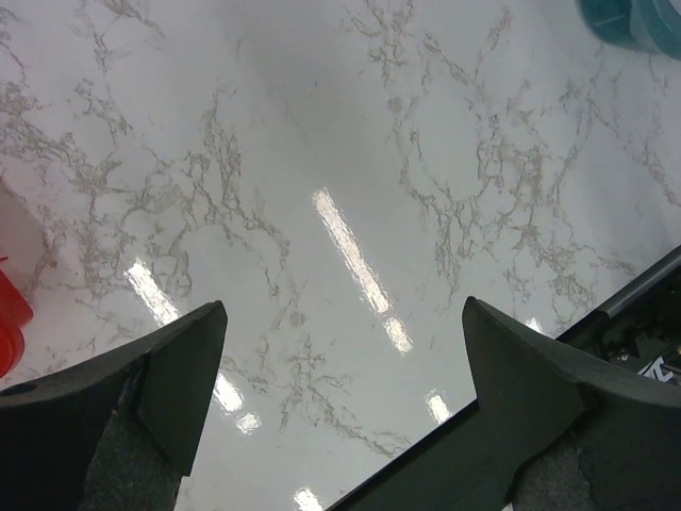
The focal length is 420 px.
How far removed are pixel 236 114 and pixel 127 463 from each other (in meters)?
0.273

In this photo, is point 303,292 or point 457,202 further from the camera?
point 457,202

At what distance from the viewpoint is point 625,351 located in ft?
1.449

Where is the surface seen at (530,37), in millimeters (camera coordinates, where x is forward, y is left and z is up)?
(375, -167, 199)

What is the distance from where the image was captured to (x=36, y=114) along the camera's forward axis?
273mm

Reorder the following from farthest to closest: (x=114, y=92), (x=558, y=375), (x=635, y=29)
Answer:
(x=635, y=29), (x=114, y=92), (x=558, y=375)

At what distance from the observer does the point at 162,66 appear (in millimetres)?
292

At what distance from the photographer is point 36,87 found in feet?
0.891

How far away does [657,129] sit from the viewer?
43.3 cm

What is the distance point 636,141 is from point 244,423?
0.470 meters

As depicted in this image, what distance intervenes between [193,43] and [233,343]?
8.85 inches

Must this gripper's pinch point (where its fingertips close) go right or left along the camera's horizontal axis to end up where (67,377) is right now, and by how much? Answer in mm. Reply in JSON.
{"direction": "left", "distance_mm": 53}

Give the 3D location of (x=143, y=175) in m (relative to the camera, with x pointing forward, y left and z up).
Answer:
(0.297, 0.146, 0.059)

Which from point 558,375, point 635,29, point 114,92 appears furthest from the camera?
point 635,29

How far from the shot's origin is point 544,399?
0.088m

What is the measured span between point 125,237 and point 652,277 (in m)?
0.517

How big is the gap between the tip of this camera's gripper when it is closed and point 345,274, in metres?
0.202

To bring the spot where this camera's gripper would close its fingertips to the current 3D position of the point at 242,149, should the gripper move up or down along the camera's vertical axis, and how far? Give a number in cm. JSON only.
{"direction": "up", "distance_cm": 10.0}

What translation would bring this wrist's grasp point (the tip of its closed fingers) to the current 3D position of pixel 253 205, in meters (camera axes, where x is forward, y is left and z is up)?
(0.173, 0.070, 0.058)

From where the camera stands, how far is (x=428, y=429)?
1.296ft

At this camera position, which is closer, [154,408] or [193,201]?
[154,408]

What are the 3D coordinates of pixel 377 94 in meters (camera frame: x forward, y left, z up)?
(0.340, -0.025, 0.133)

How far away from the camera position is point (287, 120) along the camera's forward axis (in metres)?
0.321

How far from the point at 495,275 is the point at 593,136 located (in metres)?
0.171

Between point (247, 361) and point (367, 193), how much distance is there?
16.8 centimetres

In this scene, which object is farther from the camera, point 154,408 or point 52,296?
point 52,296

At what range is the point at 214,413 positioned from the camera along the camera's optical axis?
0.333 metres
